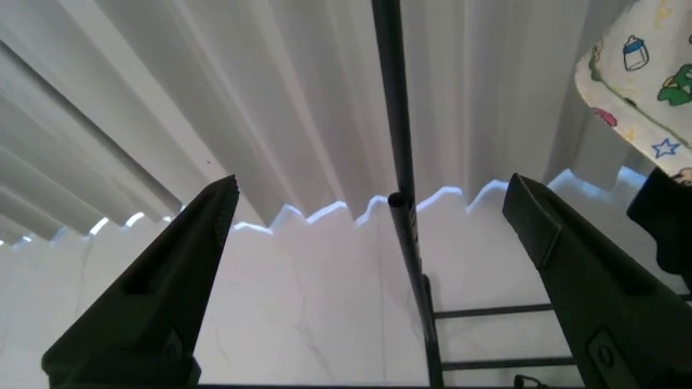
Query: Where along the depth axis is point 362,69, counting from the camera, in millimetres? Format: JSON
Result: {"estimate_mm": 929}
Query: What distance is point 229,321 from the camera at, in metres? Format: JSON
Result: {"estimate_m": 1.208}
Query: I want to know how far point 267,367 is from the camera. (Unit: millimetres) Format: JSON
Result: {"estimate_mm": 1104}
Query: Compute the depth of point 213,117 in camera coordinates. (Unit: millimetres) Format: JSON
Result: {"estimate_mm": 1019}
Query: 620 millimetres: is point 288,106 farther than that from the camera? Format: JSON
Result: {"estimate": true}
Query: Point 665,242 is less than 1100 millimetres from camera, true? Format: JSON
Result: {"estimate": true}
